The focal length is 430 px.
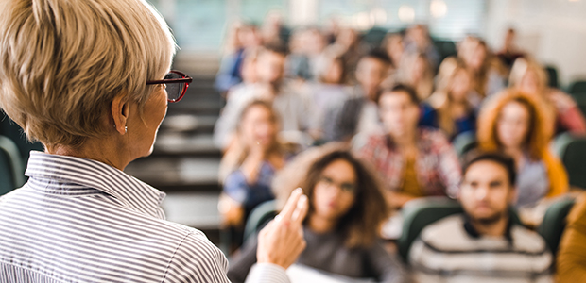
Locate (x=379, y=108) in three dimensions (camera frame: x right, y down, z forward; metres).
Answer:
(0.55, -0.21, 2.72)

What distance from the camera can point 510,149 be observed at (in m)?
2.35

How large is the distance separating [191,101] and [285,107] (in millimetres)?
1805

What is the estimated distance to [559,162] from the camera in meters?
2.35

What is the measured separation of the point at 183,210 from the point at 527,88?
2.64 m

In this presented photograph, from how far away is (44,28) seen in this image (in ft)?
1.47

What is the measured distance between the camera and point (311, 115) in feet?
10.9

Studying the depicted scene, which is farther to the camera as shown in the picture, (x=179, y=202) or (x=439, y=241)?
(x=179, y=202)

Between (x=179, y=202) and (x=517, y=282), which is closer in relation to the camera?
(x=517, y=282)

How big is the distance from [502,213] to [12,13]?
5.44 feet

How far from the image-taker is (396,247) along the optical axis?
179 centimetres

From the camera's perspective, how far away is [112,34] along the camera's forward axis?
0.47 meters

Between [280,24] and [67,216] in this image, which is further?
[280,24]

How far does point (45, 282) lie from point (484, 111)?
8.39ft

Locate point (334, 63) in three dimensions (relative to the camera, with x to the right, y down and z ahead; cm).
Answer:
(33, -63, 350)

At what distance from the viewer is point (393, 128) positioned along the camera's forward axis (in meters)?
2.33

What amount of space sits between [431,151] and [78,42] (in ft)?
6.96

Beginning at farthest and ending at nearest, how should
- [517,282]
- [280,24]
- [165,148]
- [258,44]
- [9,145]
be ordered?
[280,24]
[258,44]
[165,148]
[9,145]
[517,282]

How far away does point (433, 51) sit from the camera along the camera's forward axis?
224 inches

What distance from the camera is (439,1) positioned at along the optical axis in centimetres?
766

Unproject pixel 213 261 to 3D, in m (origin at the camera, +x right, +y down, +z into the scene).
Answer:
(-0.09, 0.14, 0.50)

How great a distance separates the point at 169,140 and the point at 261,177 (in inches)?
74.1

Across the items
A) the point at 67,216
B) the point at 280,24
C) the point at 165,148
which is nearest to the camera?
the point at 67,216
